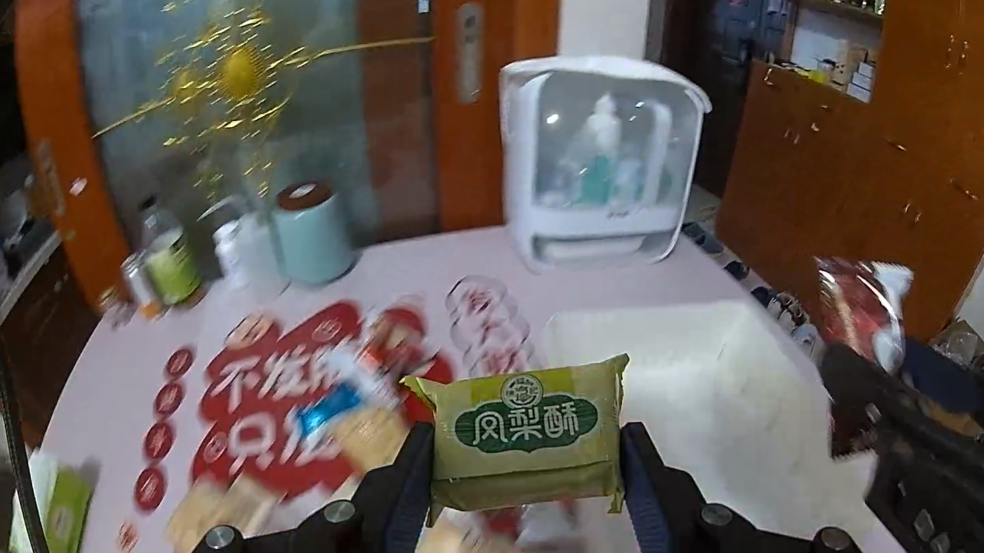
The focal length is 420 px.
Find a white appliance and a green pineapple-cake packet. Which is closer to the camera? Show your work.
White appliance: at (599, 135), depth: about 52.0 cm
Green pineapple-cake packet: at (519, 438), depth: about 10.8 cm
Comparison: 10.8 < 52.0
Closer: green pineapple-cake packet
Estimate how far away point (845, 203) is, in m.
1.348
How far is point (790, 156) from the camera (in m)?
1.559
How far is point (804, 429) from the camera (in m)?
0.338
